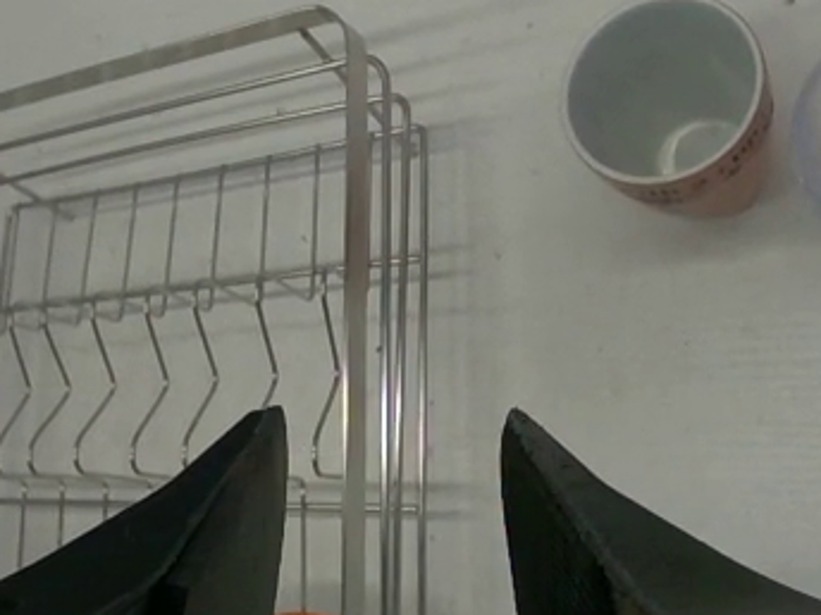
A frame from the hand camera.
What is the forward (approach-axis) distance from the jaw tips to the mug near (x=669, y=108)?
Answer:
Approx. 21 cm.
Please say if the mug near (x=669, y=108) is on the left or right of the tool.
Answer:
Right.
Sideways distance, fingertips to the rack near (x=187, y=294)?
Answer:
11 cm left.
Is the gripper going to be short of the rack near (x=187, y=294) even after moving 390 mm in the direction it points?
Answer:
No.
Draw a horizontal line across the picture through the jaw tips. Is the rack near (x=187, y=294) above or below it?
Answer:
Above.
